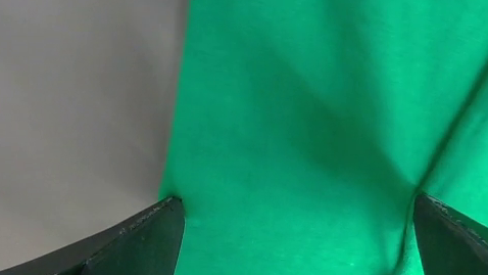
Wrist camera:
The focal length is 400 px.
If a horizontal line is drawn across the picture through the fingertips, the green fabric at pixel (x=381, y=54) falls above it.
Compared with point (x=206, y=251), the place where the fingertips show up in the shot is higher.
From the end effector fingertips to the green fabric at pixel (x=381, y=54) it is 62 mm.
